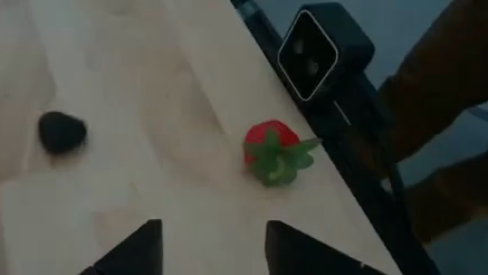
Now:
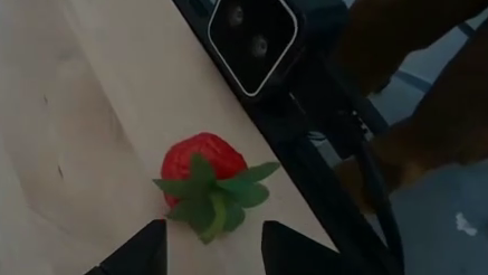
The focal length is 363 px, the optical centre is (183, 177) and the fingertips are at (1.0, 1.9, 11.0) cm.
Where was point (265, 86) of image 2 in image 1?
[315, 94]
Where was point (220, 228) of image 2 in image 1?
[280, 179]
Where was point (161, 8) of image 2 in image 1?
[243, 41]
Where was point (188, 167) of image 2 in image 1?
[262, 138]
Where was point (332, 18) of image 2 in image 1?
[361, 51]
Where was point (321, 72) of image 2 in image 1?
[353, 85]
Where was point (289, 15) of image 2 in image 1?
[333, 47]
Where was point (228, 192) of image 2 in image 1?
[286, 155]
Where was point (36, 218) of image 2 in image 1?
[161, 166]
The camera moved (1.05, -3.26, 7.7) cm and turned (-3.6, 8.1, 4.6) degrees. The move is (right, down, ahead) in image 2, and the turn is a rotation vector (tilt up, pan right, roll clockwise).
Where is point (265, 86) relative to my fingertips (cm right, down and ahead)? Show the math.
Same point in image 1: (315, 94)
Lens distortion: small
Corrected for the turn = (315, 94) rotated by (3.6, -8.1, -4.6) degrees = (253, 65)
Parallax in y = 65 − 86 = -21 px
Pixels from centre = 65 − 177 = -112 px
Depth = (focal length × move down − pixels from centre × move ahead) / parallax = (363 × (-3.26) − (-112) × 7.7) / (-21) = (-1183.38 − (-862.4)) / (-21) = -320.98 / (-21) = 15.3 cm
Right of the camera = (x − centre x) × depth / focal length = (265 − 183) × 15.3 / 363 = 3.5 cm
Down from the camera = (y − centre y) × depth / focal length = (86 − 177) × 15.3 / 363 = -3.8 cm
From the fingertips = (right, down, depth) − fingertips = (3.5, -3.8, 15.3) − (1.0, 1.9, 11.0) = (2.5, -5.7, 4.3) cm
Between the fingers? no
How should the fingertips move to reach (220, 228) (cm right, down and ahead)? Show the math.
Same point in image 1: (280, 179)
Lens distortion: small
Corrected for the turn = (280, 179) rotated by (3.6, -8.1, -4.6) degrees = (226, 151)
Parallax in y = 151 − 228 = -77 px
Pixels from centre = 151 − 177 = -26 px
Depth = (focal length × move down − pixels from centre × move ahead) / parallax = (363 × (-3.26) − (-26) × 7.7) / (-77) = (-1183.38 − (-200.2)) / (-77) = -983.18 / (-77) = 12.8 cm
Right of the camera = (x − centre x) × depth / focal length = (220 − 183) × 12.8 / 363 = 1.3 cm
Down from the camera = (y − centre y) × depth / focal length = (228 − 177) × 12.8 / 363 = 1.8 cm
From the fingertips = (right, down, depth) − fingertips = (1.3, 1.8, 12.8) − (1.0, 1.9, 11.0) = (0.3, -0.1, 1.8) cm
Between the fingers? no
